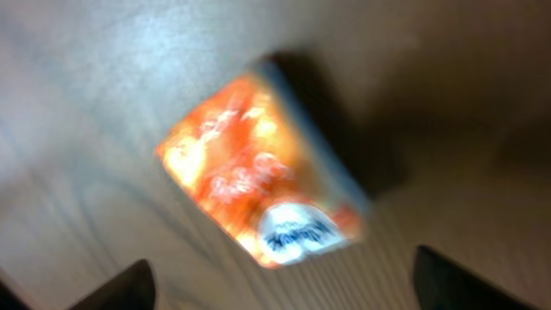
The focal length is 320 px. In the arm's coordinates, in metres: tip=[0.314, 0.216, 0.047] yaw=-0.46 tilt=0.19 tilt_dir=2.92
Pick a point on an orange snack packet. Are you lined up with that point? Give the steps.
Orange snack packet: pixel (251, 161)
Spot straight below the gripper: (287, 222)
Gap right in the picture ≈ -0.014 m
Gap up in the picture ≈ 0.023 m
Picture right, in the arm's axes = (cos(yaw), sin(yaw)) = (cos(-0.46), sin(-0.46)) = (0.896, -0.444)
Picture up, in the arm's axes = (-sin(yaw), cos(yaw)) = (0.444, 0.896)
Move = gap right × picture right + gap up × picture up = -0.014 × (0.896, -0.444) + 0.023 × (0.444, 0.896) = (-0.002, 0.027) m
Target = tip + move = (0.314, 0.216) + (-0.002, 0.027) = (0.312, 0.243) m
Length of the move = √((-0.002)² + 0.027²) = 0.027 m
Lined up (within 0.02 m)? 0.027 ≥ 0.02, so no
